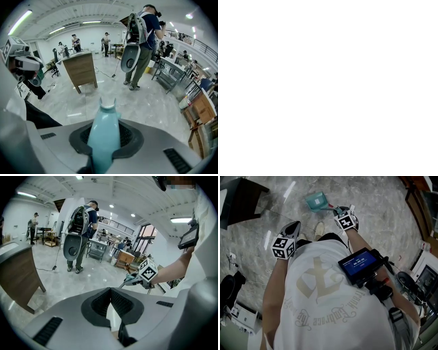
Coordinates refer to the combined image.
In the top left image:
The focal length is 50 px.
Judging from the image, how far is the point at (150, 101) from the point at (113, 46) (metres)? About 3.538 metres.
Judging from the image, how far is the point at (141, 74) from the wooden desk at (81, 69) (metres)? About 1.064 metres.
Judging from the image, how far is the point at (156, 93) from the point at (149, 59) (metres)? About 0.874 metres.
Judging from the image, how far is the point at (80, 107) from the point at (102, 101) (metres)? About 0.439 metres.
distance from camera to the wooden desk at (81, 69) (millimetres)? About 846 millimetres.
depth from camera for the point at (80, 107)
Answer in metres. About 0.885 metres.
